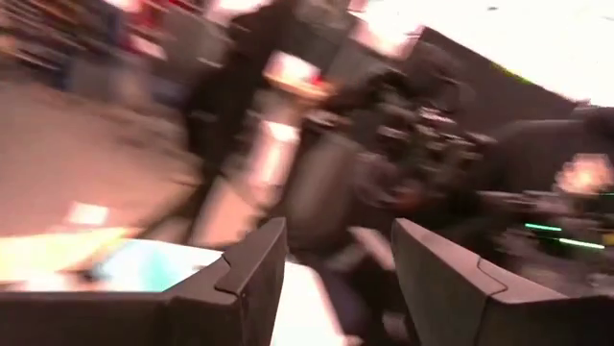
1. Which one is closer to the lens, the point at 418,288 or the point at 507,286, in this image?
point at 507,286
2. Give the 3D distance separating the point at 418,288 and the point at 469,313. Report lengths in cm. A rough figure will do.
2
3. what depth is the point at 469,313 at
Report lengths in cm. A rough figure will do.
6
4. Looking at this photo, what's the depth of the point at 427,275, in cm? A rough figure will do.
8
